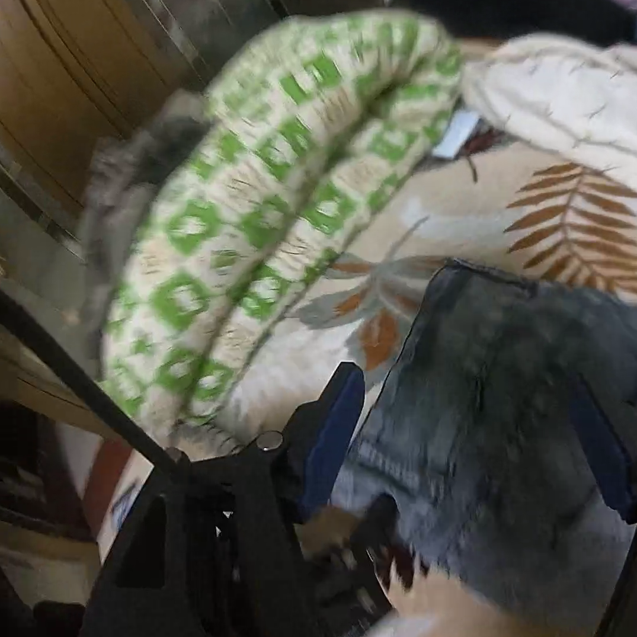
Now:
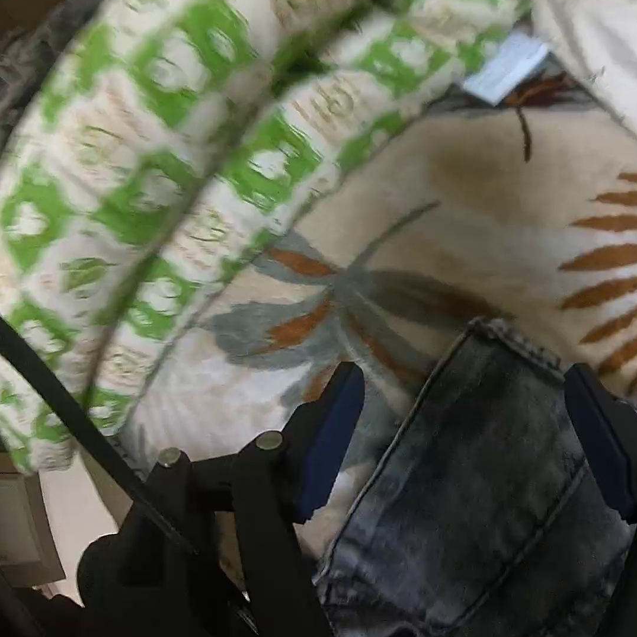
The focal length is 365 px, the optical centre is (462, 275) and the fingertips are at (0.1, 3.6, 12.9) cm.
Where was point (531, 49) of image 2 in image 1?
[468, 119]
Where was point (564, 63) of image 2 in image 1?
[488, 120]
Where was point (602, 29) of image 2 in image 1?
[502, 91]
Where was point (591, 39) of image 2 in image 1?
[498, 99]
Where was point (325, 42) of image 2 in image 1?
[349, 139]
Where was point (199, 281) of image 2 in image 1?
[291, 279]
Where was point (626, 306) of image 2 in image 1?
[551, 242]
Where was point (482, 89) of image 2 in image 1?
[444, 152]
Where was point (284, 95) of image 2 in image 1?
[331, 171]
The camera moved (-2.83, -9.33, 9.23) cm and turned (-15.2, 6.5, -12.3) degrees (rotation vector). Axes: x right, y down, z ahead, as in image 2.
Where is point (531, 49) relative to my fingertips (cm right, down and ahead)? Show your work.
In image 1: (468, 119)
Lens distortion: too large to triangulate
Depth ~ 18.4 cm
Right of the camera ~ 4.1 cm
Down from the camera ~ -13.5 cm
From the fingertips = (right, down, depth) - fingertips = (4.1, -13.5, 18.4) - (0.1, 3.6, 12.9) = (4.0, -17.1, 5.5) cm
If I closed now, would that point be between the fingertips? no
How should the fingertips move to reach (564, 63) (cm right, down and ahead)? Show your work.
In image 1: (488, 120)
Lens distortion: too large to triangulate
Depth ~ 18.3 cm
Right of the camera ~ 6.0 cm
Down from the camera ~ -12.6 cm
From the fingertips = (right, down, depth) - fingertips = (6.0, -12.6, 18.3) - (0.1, 3.6, 12.9) = (5.9, -16.2, 5.4) cm
If I closed now, would that point be between the fingertips? no
